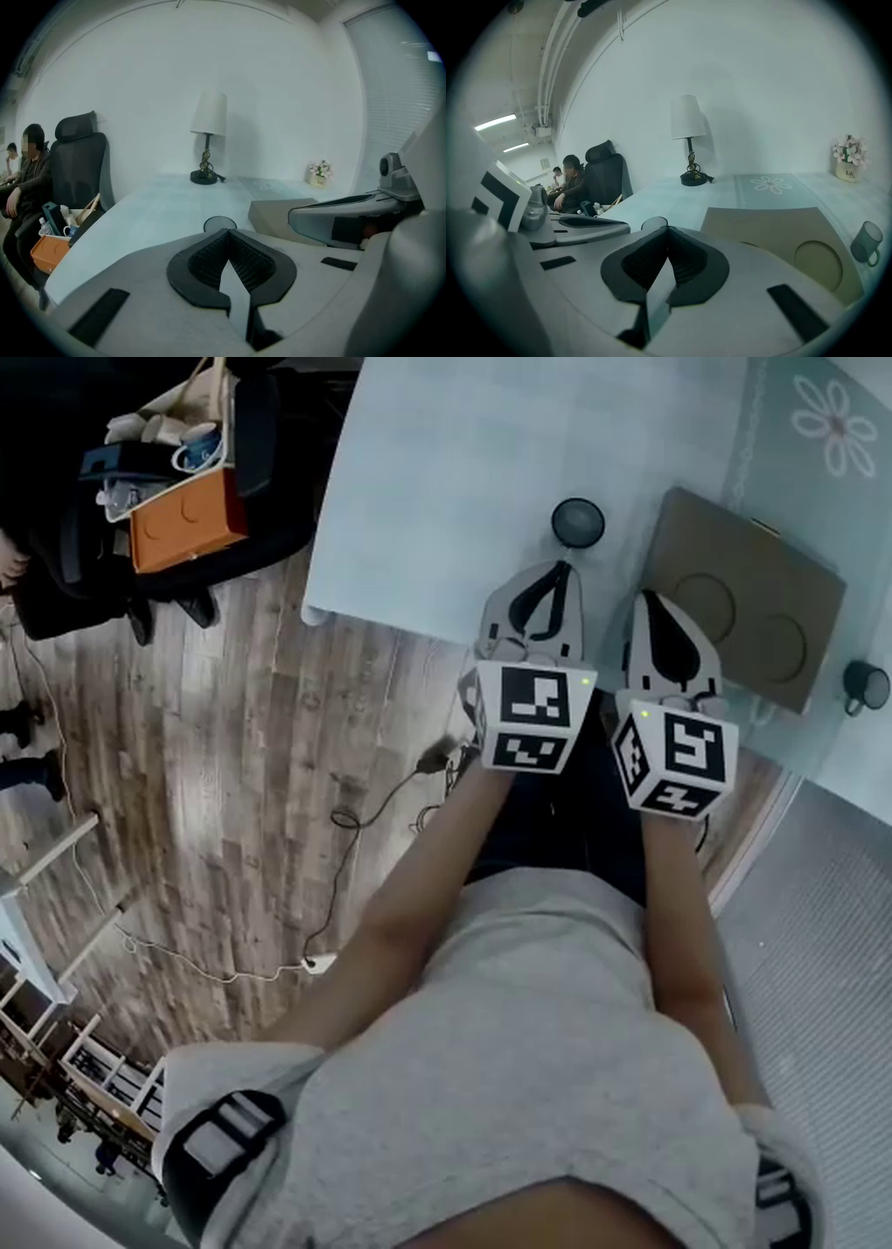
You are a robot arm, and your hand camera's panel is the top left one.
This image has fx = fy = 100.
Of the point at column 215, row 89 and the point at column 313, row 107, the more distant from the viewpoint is the point at column 313, row 107.
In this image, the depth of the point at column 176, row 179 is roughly 0.459 m.
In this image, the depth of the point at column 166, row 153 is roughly 0.491 m.
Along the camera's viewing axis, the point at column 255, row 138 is 0.544 m out.
